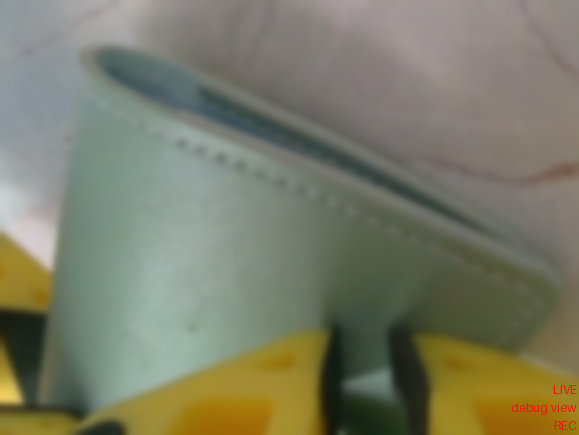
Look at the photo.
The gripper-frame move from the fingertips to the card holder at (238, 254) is two centimetres left, two centimetres up and zero centimetres forward.
